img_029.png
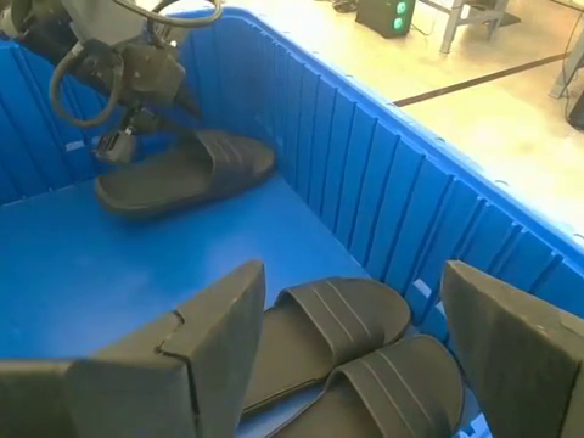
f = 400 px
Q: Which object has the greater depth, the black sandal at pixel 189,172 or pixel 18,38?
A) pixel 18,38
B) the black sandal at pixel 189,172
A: B
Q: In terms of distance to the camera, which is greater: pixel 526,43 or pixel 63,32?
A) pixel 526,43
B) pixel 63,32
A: A
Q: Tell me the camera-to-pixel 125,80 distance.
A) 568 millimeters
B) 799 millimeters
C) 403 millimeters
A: C
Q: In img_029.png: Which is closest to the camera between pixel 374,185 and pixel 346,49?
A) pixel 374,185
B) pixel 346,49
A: A
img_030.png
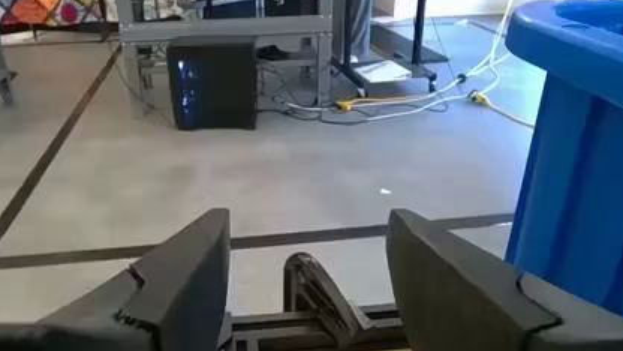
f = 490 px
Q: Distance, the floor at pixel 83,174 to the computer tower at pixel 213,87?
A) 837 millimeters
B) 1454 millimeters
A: A
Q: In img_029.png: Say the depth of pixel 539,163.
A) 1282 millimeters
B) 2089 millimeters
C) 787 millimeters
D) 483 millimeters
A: B
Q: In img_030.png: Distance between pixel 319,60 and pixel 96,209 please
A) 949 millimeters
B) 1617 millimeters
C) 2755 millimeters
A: B
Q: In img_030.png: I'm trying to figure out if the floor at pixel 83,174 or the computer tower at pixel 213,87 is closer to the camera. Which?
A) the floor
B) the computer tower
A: A
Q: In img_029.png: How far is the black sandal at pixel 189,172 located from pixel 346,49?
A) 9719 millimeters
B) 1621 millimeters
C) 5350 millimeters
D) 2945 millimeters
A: D
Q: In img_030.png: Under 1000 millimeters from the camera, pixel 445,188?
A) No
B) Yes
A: A
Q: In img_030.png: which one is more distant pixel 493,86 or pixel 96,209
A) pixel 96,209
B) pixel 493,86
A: B
